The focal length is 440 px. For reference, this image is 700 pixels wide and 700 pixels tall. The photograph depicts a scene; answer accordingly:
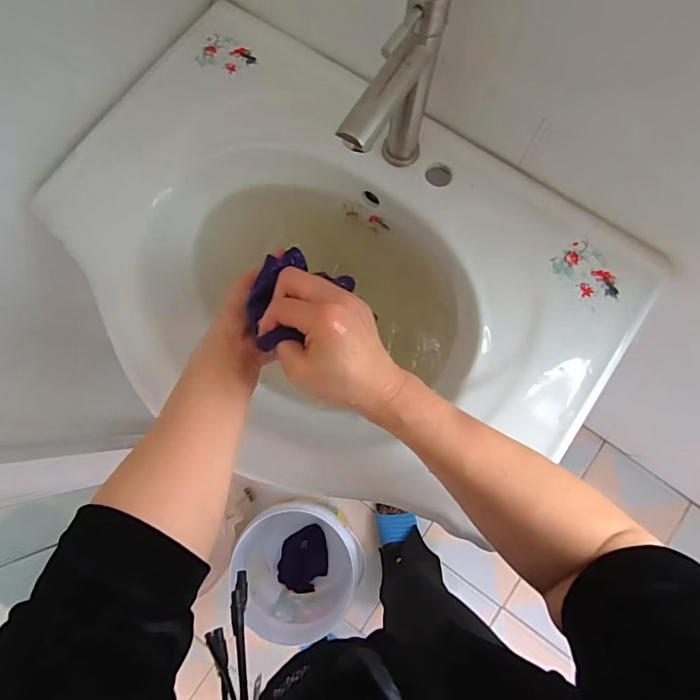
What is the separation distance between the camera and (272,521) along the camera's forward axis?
1.139 metres

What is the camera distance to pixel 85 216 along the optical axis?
0.473m

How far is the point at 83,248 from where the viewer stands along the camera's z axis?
46.3 centimetres

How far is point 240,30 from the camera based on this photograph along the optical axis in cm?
51.1

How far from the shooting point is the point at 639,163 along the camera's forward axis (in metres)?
0.379

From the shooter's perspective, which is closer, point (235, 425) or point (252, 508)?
point (235, 425)

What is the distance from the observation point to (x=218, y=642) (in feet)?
1.227

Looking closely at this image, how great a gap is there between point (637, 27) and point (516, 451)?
345 millimetres

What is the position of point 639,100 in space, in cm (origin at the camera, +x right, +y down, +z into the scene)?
(24.3, -21.0, 35.6)

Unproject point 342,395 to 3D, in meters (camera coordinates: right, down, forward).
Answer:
(-0.005, 0.031, 0.303)

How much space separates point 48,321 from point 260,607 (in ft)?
2.354

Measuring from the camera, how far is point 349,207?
20.60 inches

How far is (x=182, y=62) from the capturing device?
502mm

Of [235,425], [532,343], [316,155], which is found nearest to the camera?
[235,425]

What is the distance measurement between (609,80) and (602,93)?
0.036 feet

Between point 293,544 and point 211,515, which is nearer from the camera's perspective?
point 211,515

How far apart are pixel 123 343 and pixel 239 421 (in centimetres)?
19.0

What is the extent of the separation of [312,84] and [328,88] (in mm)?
20

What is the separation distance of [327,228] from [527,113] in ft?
0.801

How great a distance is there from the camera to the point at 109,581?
0.252 m

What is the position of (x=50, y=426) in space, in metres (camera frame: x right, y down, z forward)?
(-0.485, 0.122, 0.731)

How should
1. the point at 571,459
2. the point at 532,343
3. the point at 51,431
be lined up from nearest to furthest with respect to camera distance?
the point at 532,343 < the point at 51,431 < the point at 571,459

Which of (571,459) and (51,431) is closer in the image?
(51,431)
